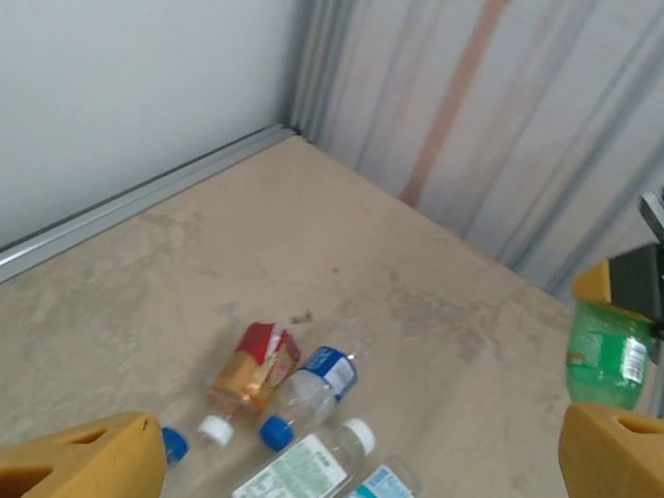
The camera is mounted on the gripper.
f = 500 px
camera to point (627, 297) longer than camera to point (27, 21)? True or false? False.
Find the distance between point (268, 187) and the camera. About 80.2 cm.
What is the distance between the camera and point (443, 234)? About 82.1 cm.
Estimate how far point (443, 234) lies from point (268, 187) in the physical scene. About 29.5 cm.
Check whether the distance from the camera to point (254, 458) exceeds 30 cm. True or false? True.
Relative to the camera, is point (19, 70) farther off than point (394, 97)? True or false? False.
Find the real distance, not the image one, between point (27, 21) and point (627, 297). About 62.4 cm.
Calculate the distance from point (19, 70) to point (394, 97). About 53.9 cm.
